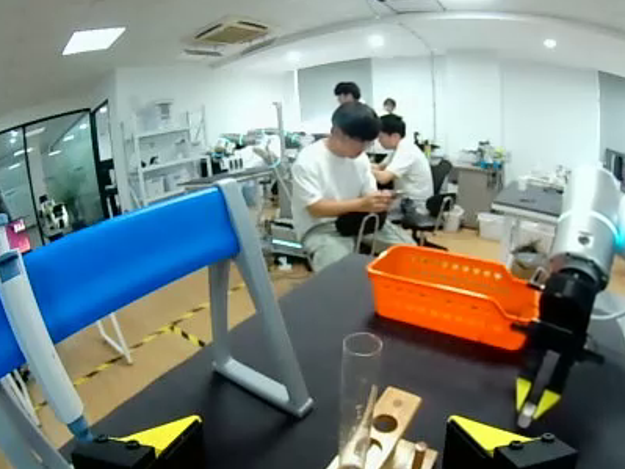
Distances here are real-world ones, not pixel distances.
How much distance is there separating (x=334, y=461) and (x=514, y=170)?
5205mm

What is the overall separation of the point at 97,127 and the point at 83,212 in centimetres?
148.9

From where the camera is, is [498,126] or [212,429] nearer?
[212,429]

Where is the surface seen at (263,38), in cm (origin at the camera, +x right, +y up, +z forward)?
(-68.0, 281.3, 409.3)

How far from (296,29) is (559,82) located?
376.3 centimetres

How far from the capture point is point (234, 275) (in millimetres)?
2800

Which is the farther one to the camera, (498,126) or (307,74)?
(307,74)

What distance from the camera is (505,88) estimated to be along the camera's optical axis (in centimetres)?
404.7

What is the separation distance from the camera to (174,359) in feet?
5.445

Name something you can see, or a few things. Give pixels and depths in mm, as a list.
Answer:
- pipette (39, 338): 150 mm
- tube (356, 407): 162 mm

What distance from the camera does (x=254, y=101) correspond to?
5.815 metres

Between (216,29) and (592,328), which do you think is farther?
(216,29)

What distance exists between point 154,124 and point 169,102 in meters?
0.411

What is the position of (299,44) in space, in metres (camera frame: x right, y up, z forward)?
(-0.197, 2.844, 4.364)

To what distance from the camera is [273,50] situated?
4572 millimetres

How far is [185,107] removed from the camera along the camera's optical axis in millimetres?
4748

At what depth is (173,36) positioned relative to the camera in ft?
10.821

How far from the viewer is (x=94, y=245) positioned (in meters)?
0.217
